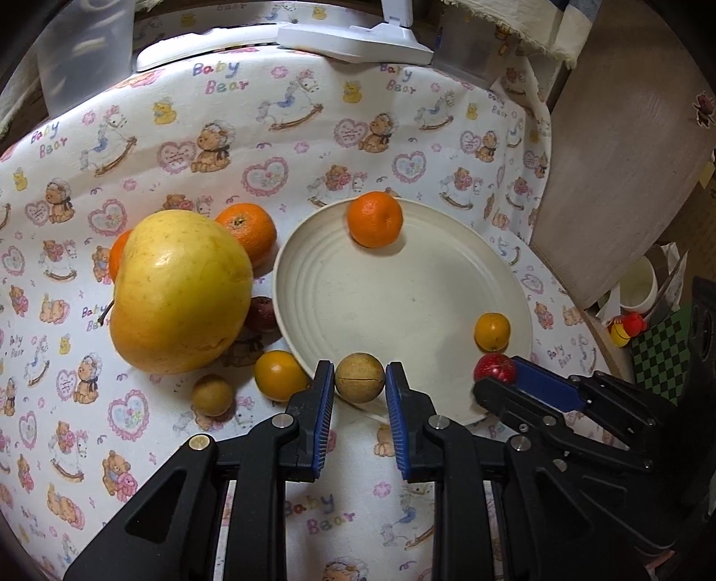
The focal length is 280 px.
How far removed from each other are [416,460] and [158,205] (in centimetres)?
21.8

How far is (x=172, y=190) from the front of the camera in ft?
0.506

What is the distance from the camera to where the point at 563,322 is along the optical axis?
0.814ft

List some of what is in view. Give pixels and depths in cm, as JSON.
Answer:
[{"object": "Baby Bear printed cloth", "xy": [336, 513], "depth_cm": 11.7}, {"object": "dark red fruit", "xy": [262, 313], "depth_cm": 15.7}, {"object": "big yellow fruit", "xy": [178, 291], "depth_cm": 9.6}, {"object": "mandarin", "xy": [249, 230], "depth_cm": 17.1}, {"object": "small orange fruit", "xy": [280, 374], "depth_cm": 13.4}, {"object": "cream plate", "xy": [402, 313], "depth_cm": 19.6}]

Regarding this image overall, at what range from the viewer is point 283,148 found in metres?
0.176

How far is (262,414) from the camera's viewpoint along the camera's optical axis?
14.3 cm

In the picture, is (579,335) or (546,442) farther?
(579,335)

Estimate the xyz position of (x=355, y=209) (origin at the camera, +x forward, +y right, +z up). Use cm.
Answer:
(20.3, 0.0, 6.8)

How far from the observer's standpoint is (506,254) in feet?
1.018

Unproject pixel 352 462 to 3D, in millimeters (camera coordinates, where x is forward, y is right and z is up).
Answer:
(136, -2, -93)

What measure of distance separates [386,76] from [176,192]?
0.178m

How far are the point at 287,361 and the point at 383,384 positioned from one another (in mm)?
52

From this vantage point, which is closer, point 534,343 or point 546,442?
point 546,442

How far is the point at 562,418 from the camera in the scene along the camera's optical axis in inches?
3.73

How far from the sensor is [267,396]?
13.8 centimetres

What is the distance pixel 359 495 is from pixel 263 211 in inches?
7.70

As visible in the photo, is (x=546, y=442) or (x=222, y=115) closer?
(x=546, y=442)

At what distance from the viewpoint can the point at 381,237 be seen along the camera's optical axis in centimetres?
20.7
